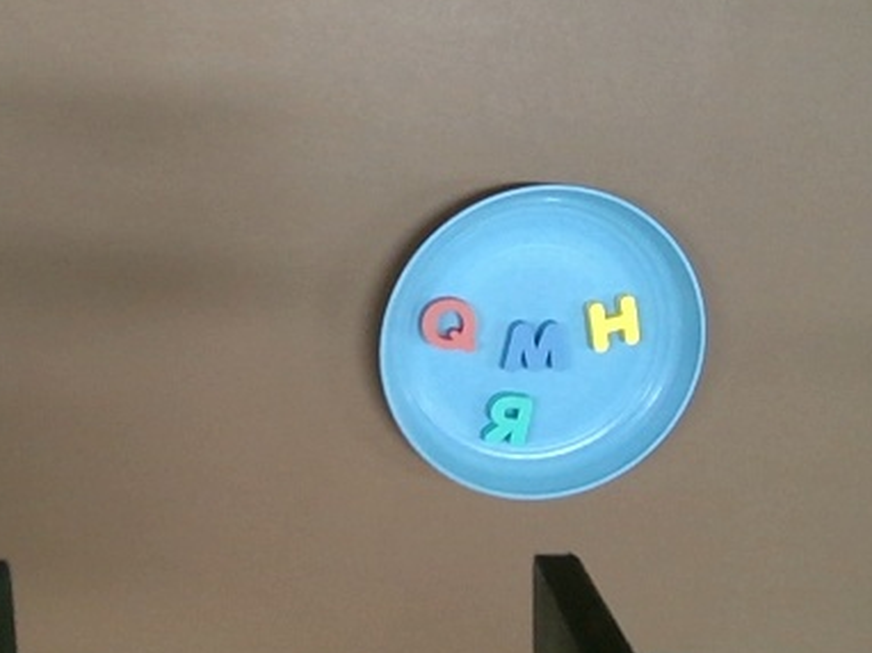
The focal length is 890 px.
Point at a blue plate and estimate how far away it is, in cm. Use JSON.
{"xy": [544, 318], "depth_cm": 54.1}
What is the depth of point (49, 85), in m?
0.50
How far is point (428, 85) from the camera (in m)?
0.51
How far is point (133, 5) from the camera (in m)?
0.49
